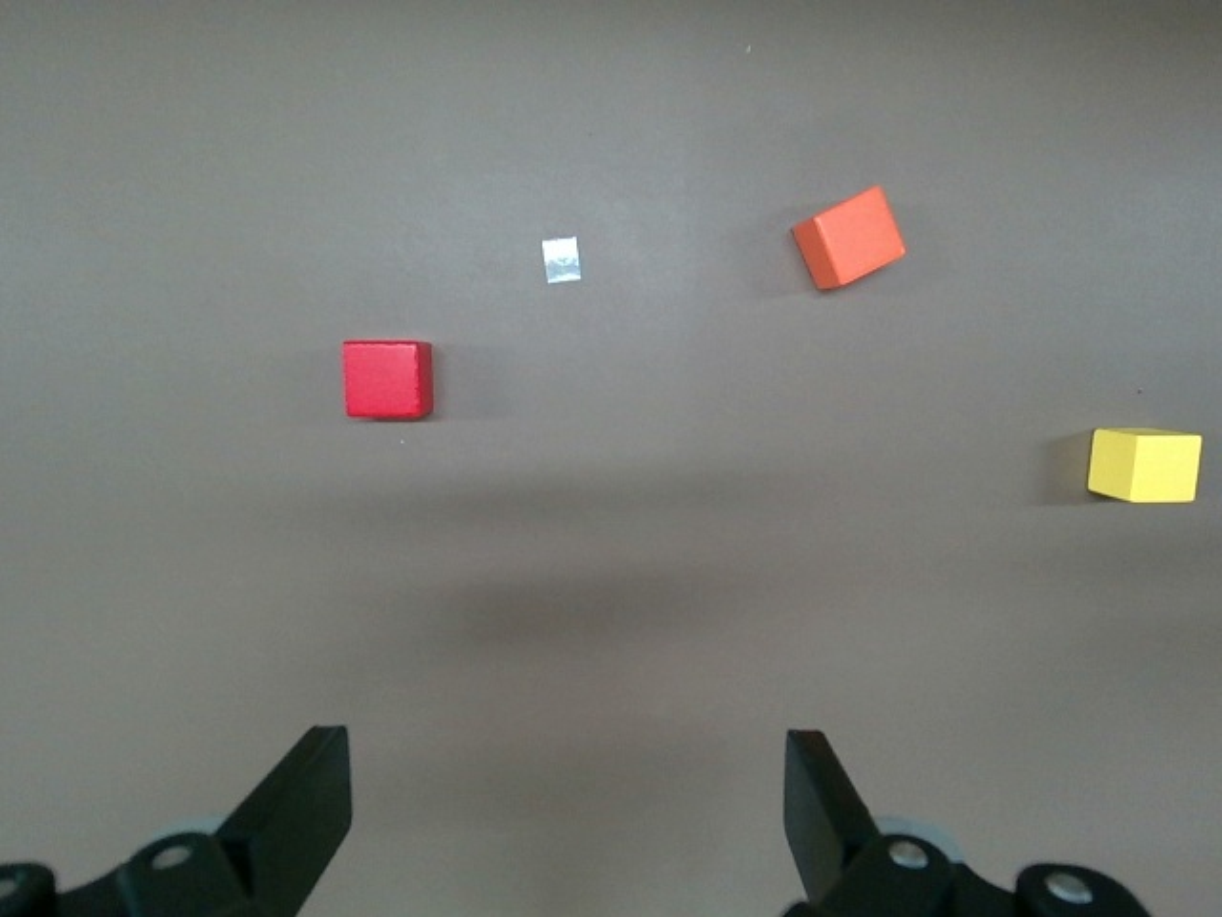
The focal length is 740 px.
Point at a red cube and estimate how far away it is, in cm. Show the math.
Pixel: (386, 379)
Edges: (342, 380), (432, 380)
Size in the image = 432 − 342 = 90 px
Real size ≈ 5.8 cm
Distance = focal length × real size / size in the image = 740 × 5.8 / 90 = 47.7 cm
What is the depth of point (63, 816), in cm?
56.7
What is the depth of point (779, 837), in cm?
61.1
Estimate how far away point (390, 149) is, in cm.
49.9
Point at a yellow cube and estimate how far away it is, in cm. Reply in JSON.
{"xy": [1144, 463], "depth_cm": 53.2}
